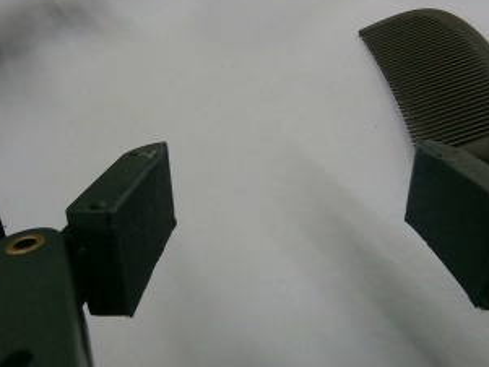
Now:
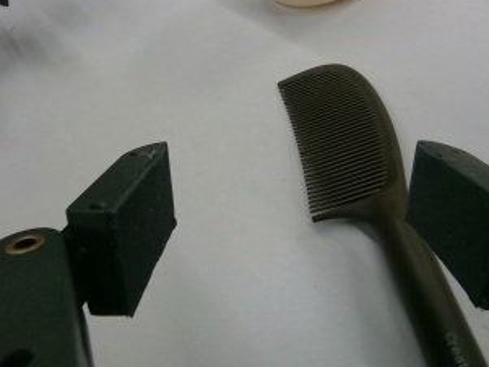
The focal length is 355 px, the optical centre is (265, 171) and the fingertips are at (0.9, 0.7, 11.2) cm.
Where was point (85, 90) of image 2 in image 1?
[139, 49]
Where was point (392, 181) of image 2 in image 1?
out of view
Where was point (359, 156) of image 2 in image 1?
[469, 97]
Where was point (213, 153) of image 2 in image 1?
[292, 102]
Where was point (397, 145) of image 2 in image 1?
out of view
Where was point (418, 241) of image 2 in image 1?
out of view
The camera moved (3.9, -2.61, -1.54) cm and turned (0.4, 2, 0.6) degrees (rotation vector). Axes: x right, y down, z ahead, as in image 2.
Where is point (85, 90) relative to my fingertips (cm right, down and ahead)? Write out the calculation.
In image 1: (139, 49)
Lens distortion: small
With the camera's turn undone = (139, 49) rotated by (-0.4, -2, -0.6) degrees = (124, 52)
Parallax in x = 124 - 85 = 39 px
Pixels from centre = 124 - 265 = -141 px
Depth = (focal length × move right - pixels from centre × move ahead) / parallax = (355 × 3.9 - (-141) × (-1.54)) / 39 = (1384.5 - 217.14) / 39 = 1167.36 / 39 = 29.9 cm
Right of the camera ≈ -15.3 cm
Down from the camera ≈ -6.9 cm
Offset = (right, down, depth) - fingertips = (-15.3, -6.9, 29.9) - (0.9, 0.7, 11.2) = (-16.2, -7.6, 18.7) cm
Is that point where the fingertips would close? no
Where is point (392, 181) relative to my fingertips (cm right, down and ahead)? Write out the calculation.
In image 1: out of view, so can't triangulate
Depth ≈ 16.2 cm
Right of the camera = (x - centre x) × depth / focal length = (392 - 265) × 16.2 / 355 = 5.8 cm
Down from the camera = (y - centre y) × depth / focal length = (181 - 171) × 16.2 / 355 = 0.5 cm
Offset = (right, down, depth) - fingertips = (5.8, 0.5, 16.2) - (0.9, 0.7, 11.2) = (4.9, -0.2, 5.0) cm
Is that point where the fingertips would close? no
